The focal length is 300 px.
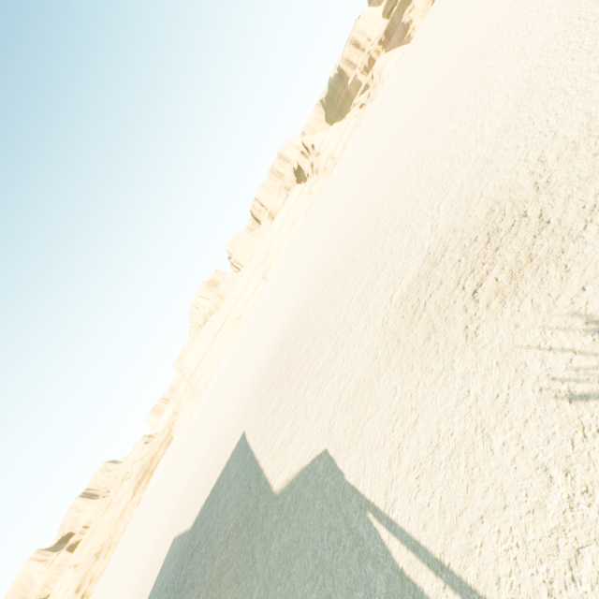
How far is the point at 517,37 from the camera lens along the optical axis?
12508mm

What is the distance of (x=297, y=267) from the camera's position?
137ft

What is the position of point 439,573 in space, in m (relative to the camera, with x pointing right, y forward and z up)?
(2.00, 4.28, -3.91)

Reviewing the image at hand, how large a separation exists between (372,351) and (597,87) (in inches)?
322

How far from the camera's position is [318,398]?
11.4m

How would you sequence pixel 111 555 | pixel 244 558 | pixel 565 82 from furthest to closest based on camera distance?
pixel 111 555, pixel 244 558, pixel 565 82

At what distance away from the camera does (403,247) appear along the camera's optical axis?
1161cm

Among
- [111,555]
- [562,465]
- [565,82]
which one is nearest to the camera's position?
[562,465]

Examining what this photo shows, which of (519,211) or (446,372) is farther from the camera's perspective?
(519,211)

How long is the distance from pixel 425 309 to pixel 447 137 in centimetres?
1019

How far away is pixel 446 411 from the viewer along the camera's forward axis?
5656 mm

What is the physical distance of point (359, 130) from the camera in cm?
7331

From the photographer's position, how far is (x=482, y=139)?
10383 mm

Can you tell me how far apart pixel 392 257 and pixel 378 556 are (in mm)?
9500

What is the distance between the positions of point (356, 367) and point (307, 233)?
48.3m

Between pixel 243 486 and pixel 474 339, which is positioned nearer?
pixel 474 339

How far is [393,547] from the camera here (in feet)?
16.9

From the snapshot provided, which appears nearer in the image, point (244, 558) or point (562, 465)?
point (562, 465)

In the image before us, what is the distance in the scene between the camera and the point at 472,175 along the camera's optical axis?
969cm

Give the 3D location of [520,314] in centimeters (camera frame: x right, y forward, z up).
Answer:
(393, 532, -26)

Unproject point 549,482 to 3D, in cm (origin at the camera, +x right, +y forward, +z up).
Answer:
(308, 369, -225)

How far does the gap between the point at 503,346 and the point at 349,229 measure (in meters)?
18.5

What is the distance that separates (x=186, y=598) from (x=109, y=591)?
4173 centimetres
